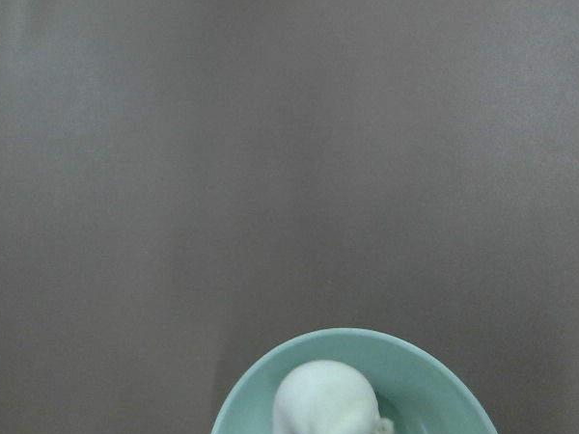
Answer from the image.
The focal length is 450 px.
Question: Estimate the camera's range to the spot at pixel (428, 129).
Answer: approx. 0.294m

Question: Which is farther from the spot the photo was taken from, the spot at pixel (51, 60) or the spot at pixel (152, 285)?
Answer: the spot at pixel (51, 60)

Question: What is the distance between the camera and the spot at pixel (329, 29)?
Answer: approx. 0.339m

